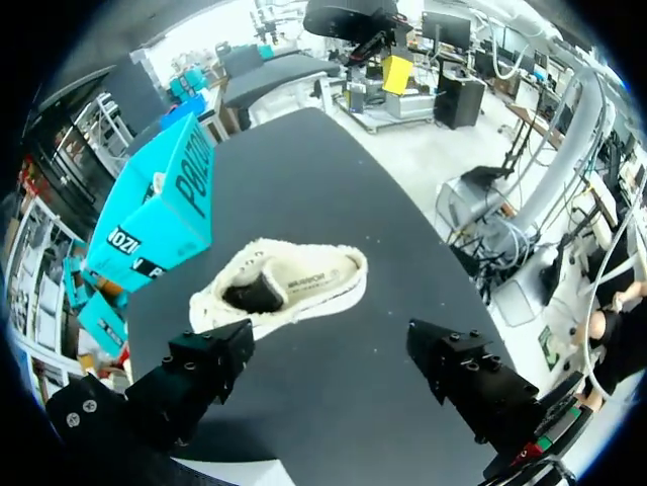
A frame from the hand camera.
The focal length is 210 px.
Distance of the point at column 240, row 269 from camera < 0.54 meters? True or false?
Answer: true
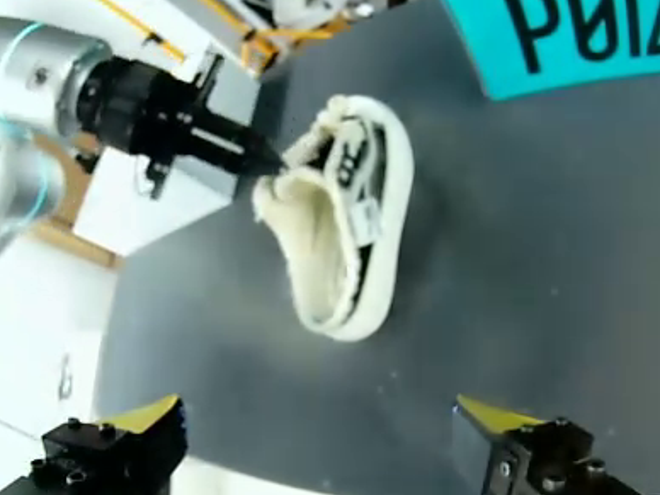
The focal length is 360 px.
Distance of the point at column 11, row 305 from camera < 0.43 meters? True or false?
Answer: false
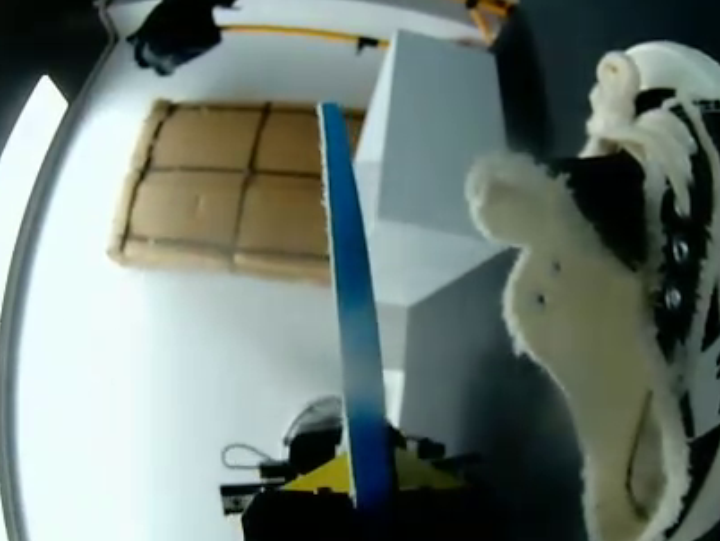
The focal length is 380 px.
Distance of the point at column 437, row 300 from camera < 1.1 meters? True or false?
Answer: true
